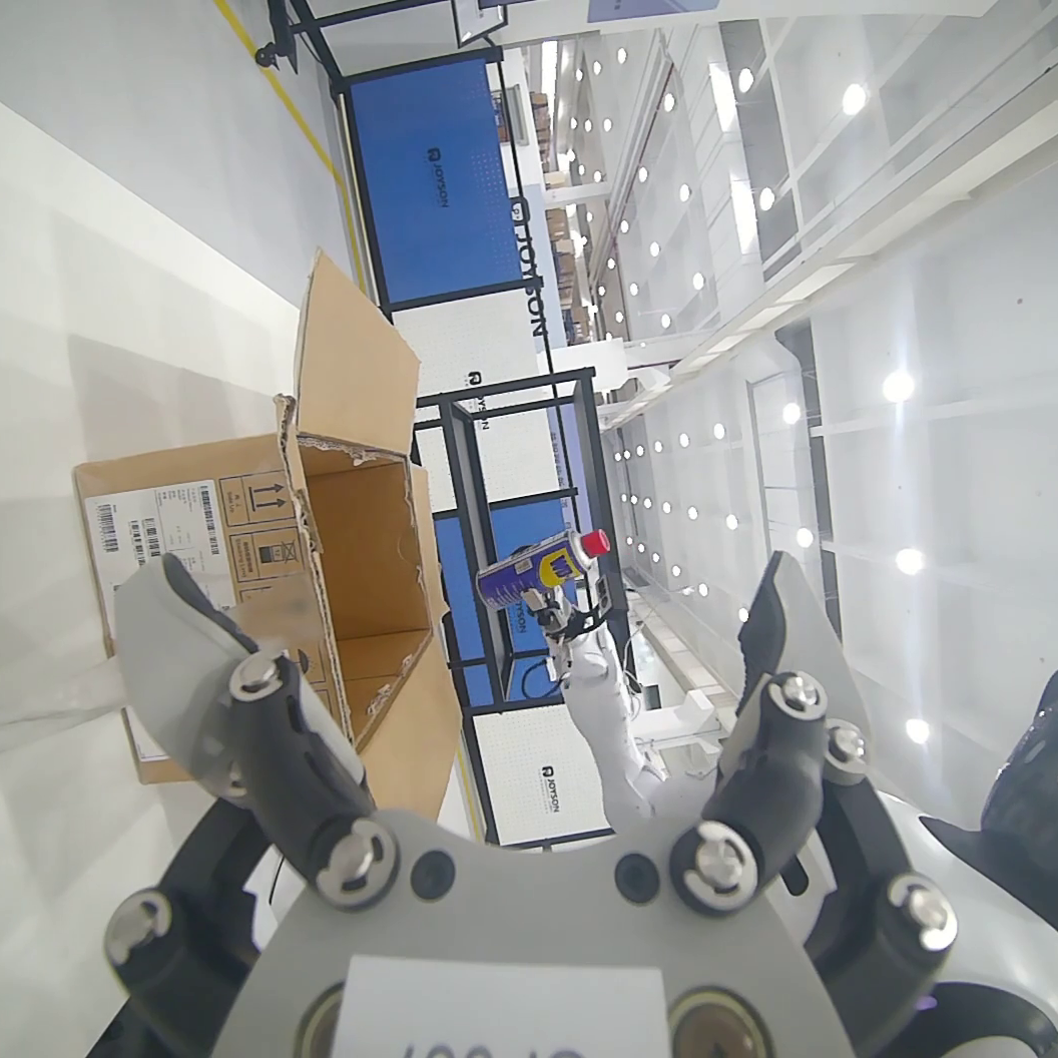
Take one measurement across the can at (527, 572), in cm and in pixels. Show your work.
Real size ≈ 19.8 cm
Opposite edges: (477, 592), (608, 540)
Apparent size = √((608 − 477)² + (592 − 540)²) = 141 px
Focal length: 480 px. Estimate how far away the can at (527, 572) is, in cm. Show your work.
Depth = focal length × real size / apparent size = 480 × 19.8 / 141 = 67.4 cm
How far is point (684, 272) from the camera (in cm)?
554.6
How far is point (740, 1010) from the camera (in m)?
0.049
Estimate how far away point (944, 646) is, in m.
4.075
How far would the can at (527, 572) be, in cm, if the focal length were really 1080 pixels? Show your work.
Depth = focal length × real size / apparent size = 1080 × 19.8 / 141 = 151.7 cm
